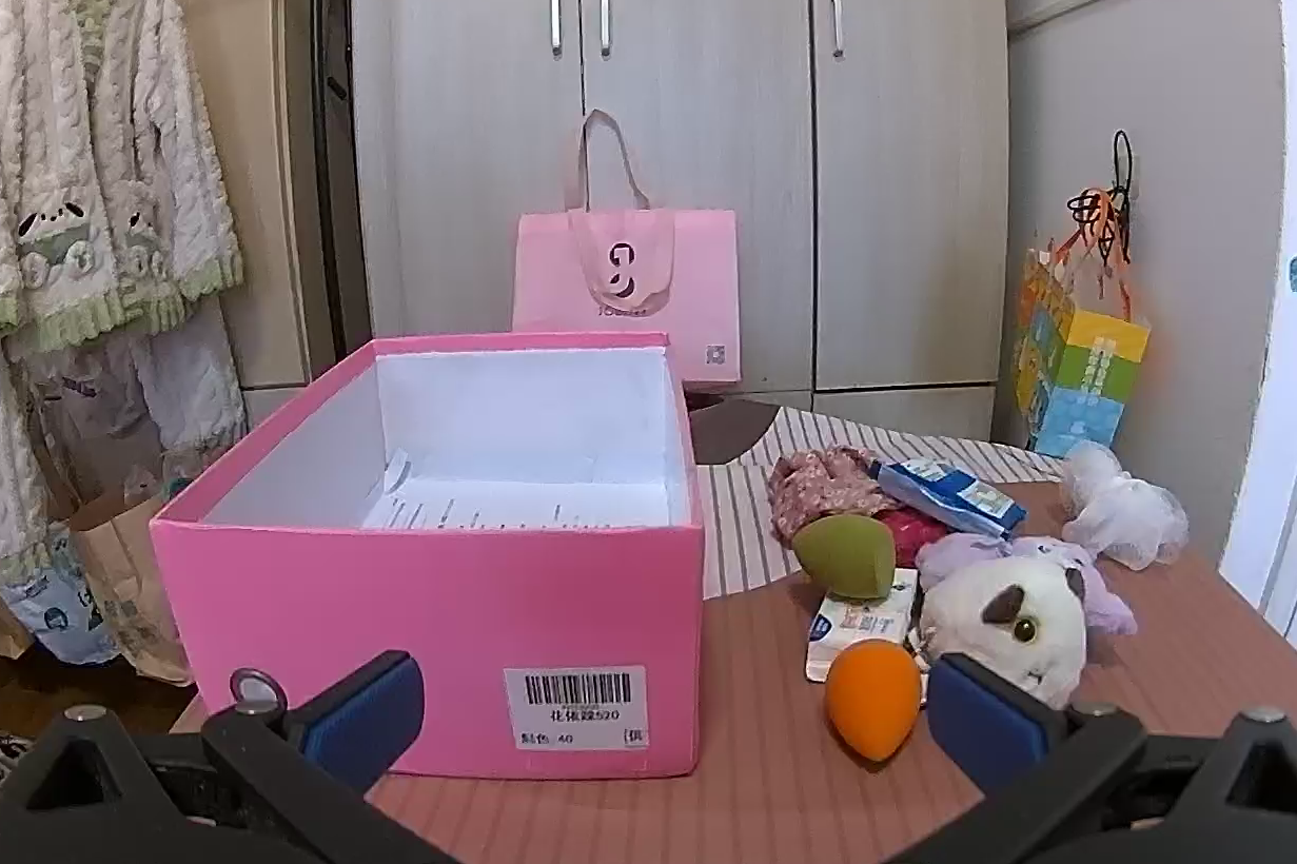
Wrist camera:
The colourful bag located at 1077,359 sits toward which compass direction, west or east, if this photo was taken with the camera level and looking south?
west
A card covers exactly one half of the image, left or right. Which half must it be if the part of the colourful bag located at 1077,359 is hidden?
right
